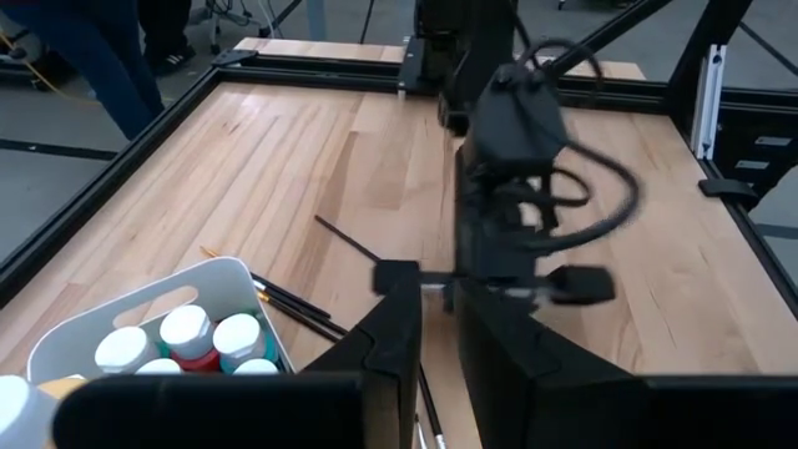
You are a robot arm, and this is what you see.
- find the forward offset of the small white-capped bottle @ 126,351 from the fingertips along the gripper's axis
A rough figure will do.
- About 0.09 m along the axis.
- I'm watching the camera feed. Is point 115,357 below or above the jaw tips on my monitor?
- In the picture, point 115,357 is below the jaw tips.
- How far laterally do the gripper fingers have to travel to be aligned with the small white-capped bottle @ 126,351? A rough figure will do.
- Best guess: 0.17 m left.
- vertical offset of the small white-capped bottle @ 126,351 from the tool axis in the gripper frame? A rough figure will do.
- Just 0.09 m down.
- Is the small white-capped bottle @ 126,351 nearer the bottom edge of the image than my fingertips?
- Yes.
